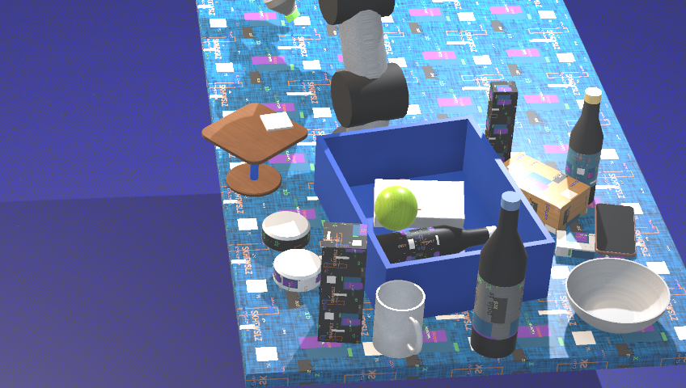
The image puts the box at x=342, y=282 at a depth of 2.91 meters.
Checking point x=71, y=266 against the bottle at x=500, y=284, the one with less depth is the bottle at x=500, y=284.
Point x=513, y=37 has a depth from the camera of 3.81 meters.
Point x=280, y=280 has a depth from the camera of 3.08 meters.
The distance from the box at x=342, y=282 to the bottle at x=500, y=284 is 0.25 meters.
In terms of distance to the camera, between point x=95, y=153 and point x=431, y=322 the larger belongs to point x=95, y=153.
